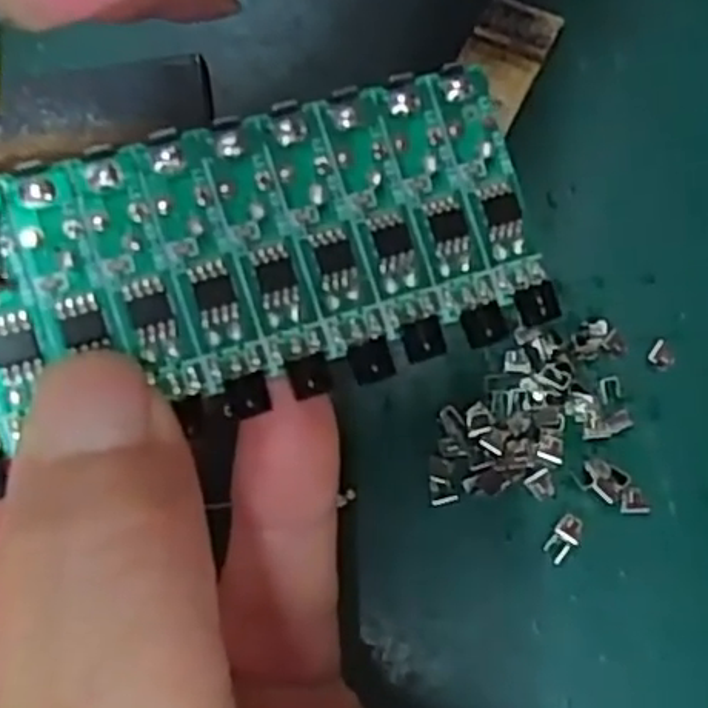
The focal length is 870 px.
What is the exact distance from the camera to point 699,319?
0.188 m

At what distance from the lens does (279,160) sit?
0.113 meters

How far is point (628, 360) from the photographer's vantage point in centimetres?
18.6

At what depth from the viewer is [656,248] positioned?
194 mm

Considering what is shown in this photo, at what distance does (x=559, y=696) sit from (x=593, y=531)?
3.3cm

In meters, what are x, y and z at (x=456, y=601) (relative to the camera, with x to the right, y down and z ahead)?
(0.021, 0.050, 0.174)

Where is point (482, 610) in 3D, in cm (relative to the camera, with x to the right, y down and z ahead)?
(2.6, 5.2, 17.4)

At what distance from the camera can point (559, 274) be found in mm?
193

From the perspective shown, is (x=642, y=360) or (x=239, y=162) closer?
(x=239, y=162)

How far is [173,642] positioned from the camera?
74 mm

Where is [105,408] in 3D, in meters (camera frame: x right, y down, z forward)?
(-0.027, 0.006, 0.093)

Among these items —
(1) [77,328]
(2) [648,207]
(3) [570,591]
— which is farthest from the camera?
(2) [648,207]

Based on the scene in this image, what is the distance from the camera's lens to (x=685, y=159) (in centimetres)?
19.9

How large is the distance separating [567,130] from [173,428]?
0.455 feet

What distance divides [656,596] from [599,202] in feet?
0.282

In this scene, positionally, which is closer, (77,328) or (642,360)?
(77,328)

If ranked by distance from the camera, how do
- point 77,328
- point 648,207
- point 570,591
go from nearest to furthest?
1. point 77,328
2. point 570,591
3. point 648,207

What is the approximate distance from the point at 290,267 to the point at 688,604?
4.55 inches

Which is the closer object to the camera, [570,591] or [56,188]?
[56,188]

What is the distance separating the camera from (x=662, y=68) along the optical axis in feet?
0.672

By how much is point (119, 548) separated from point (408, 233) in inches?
2.26

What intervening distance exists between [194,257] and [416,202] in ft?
0.099

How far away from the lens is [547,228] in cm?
19.6
